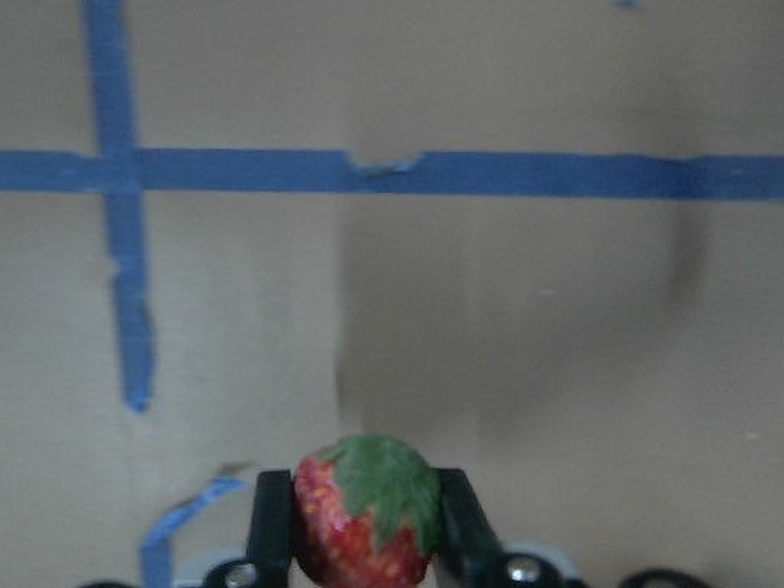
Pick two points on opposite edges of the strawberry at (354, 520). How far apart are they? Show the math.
Real span ~ 2.7 cm
Endpoints: (300, 523), (439, 517)
Span in pixels = sqrt((439 - 300)**2 + (523 - 517)**2) = 139 px
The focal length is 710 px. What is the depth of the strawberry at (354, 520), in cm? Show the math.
Distance from the camera = focal length * real span / span in pixels = 710 * 2.7 / 139 = 13.8 cm
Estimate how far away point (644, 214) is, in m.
0.15
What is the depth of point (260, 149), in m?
0.16
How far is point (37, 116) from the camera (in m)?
0.16
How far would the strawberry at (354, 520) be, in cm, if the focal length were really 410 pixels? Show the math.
Distance from the camera = focal length * real span / span in pixels = 410 * 2.7 / 139 = 8.0 cm
